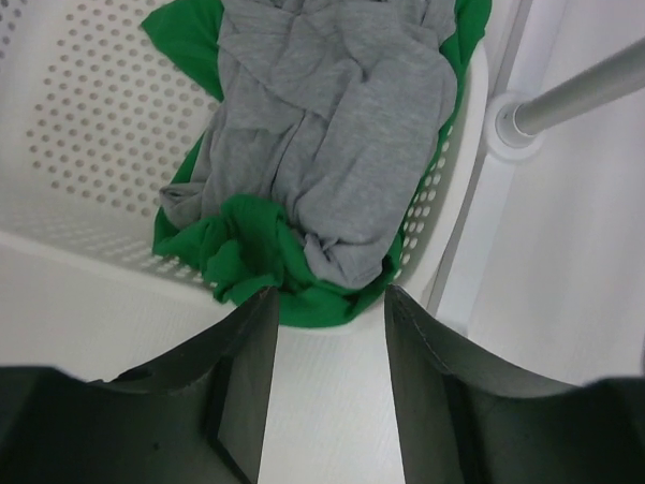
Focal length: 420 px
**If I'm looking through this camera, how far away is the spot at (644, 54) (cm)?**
approximately 19.9cm

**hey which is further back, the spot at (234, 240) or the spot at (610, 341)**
the spot at (610, 341)

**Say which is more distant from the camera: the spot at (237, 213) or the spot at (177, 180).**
the spot at (177, 180)

